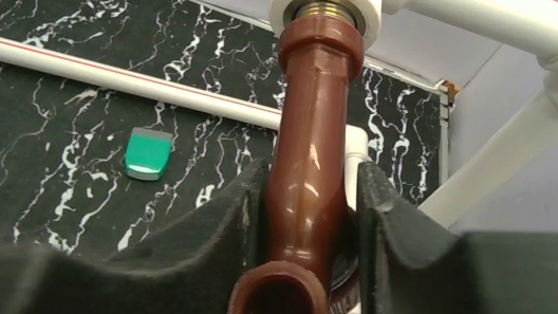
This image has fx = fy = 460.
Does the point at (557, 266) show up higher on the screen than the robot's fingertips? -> no
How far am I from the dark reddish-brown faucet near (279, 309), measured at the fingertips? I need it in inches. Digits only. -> 2.1
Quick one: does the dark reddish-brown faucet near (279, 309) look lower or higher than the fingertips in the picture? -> lower
